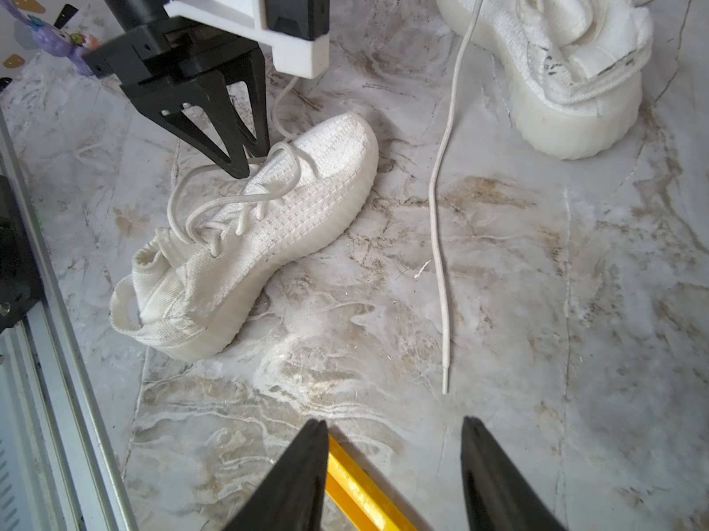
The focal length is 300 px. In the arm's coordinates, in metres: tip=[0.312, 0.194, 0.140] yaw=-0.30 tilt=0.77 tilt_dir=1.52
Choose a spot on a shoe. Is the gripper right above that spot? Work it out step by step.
Shoe: at (204, 268)
Spot straight below the gripper: (436, 390)
Error right in the picture: about -0.150 m
Error up in the picture: about 0.074 m
Picture right, in the arm's axes = (cos(yaw), sin(yaw)) = (cos(-0.30), sin(-0.30)) = (0.955, -0.296)
Picture up, in the arm's axes = (-sin(yaw), cos(yaw)) = (0.296, 0.955)
Move = error right * picture right + error up * picture up = -0.150 * (0.955, -0.296) + 0.074 * (0.296, 0.955) = (-0.121, 0.115) m
New position = tip + move = (0.312, 0.194) + (-0.121, 0.115) = (0.191, 0.309) m
Length of the move = sqrt((-0.121)^2 + 0.115^2) = 0.167 m
Lined up (within 0.02 m)? 0.167 >= 0.02, so no
